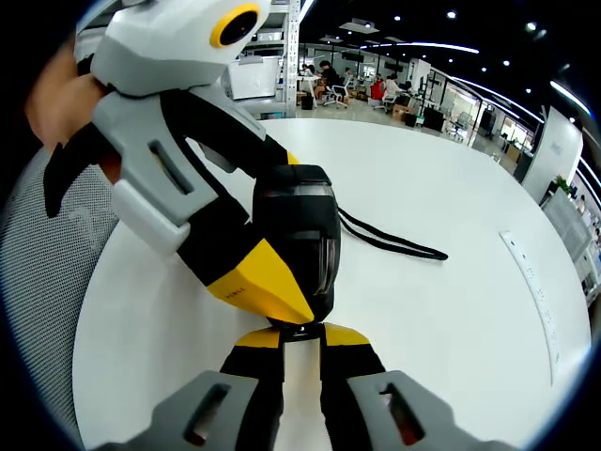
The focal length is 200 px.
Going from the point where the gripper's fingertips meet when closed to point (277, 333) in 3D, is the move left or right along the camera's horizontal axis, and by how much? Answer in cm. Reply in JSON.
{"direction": "left", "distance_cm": 1.8}

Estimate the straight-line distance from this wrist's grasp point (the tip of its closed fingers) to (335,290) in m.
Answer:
0.033

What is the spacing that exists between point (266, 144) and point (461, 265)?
218 millimetres

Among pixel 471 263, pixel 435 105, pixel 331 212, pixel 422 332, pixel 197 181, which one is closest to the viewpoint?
pixel 197 181

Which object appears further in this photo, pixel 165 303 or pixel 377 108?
pixel 377 108

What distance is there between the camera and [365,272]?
0.513 ft

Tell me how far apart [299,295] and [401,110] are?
4579 millimetres

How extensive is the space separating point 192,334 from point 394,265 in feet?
0.567

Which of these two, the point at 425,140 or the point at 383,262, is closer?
the point at 383,262

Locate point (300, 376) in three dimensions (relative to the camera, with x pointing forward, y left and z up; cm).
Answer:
(10.1, 0.2, -9.0)

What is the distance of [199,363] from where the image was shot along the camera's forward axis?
0.326 feet

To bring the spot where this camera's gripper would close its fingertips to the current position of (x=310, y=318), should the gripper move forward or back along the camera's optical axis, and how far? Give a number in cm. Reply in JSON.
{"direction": "back", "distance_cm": 3.4}

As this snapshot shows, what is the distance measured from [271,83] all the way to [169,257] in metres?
1.106

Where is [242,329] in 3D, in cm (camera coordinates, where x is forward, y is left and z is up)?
(12.1, 4.2, -6.7)

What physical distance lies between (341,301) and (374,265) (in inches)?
1.77

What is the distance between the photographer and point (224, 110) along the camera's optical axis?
0.101m

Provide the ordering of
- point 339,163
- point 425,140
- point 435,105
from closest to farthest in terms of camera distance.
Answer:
point 339,163
point 425,140
point 435,105

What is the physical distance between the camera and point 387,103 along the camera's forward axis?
11.839 ft

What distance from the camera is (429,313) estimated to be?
12.8cm

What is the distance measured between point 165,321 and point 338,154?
32.0cm

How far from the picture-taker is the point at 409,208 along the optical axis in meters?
0.218

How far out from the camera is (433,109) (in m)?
3.180

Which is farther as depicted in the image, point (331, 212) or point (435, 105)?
point (435, 105)

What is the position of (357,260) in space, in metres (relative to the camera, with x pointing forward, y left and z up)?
(0.164, -0.046, -0.024)

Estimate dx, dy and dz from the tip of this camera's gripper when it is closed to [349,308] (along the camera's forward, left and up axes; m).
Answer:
(0.009, -0.030, 0.006)

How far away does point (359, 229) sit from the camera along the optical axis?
18.8cm

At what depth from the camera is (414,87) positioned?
11.562ft
